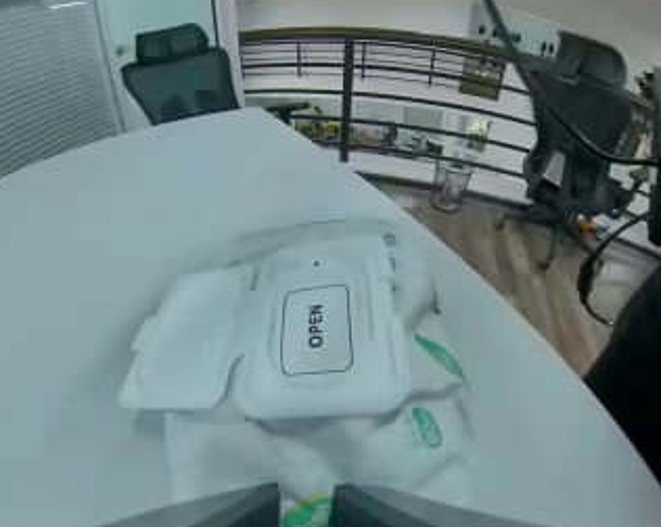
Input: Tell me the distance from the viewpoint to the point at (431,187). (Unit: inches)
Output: 84.5 inches
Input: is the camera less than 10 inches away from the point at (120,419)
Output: yes
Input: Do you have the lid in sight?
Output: yes
